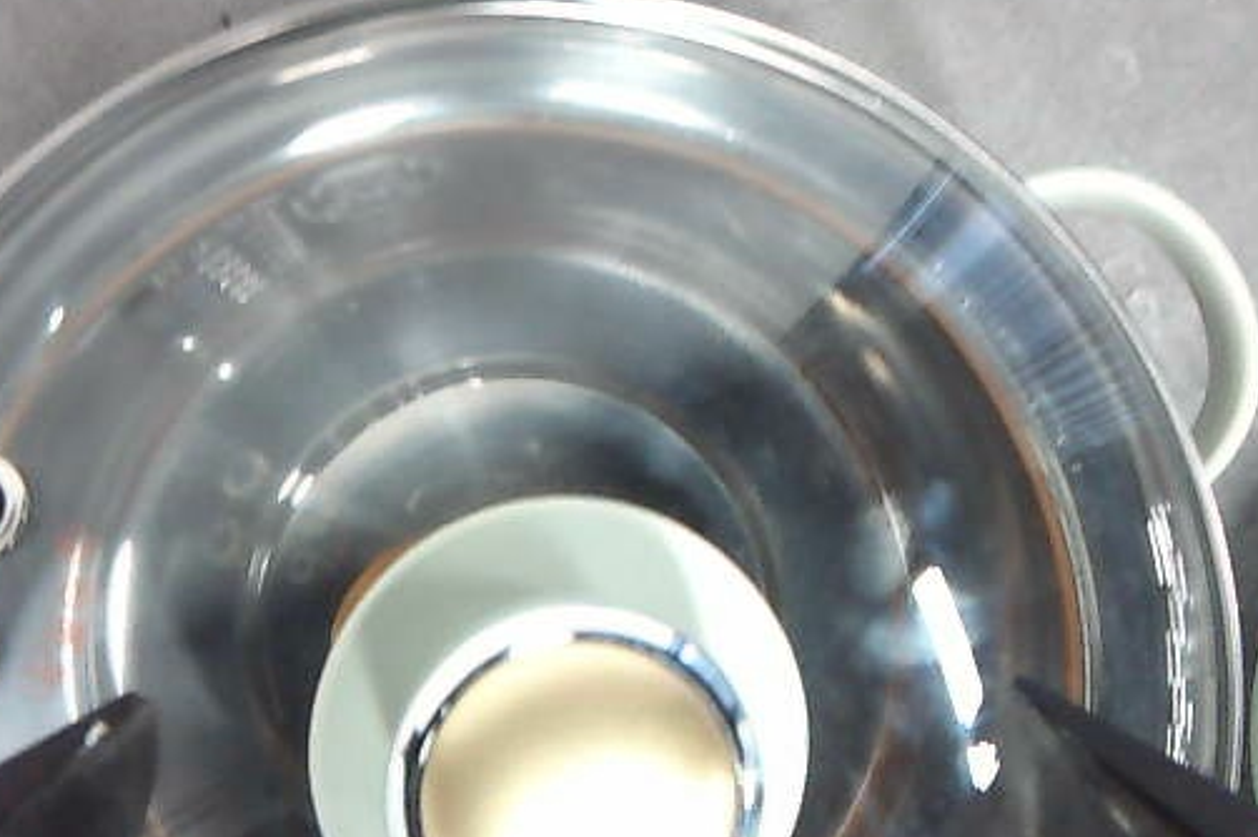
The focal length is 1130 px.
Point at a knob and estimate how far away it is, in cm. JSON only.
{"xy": [567, 768], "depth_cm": 13.5}
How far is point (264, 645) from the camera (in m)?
0.285
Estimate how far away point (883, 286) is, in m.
0.221
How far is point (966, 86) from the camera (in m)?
0.345
